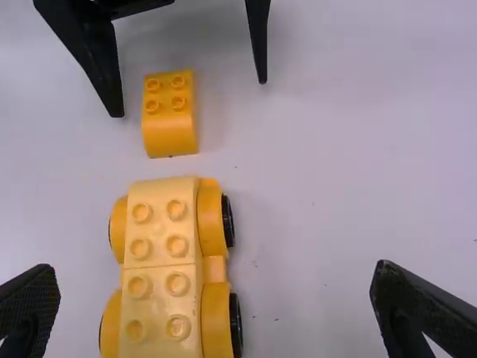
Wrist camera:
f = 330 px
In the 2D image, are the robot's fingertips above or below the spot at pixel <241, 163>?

below

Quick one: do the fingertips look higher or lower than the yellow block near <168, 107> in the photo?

lower

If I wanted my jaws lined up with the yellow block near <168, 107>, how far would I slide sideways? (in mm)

27 mm to the left

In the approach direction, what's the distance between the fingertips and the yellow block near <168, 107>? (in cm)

12.2 cm

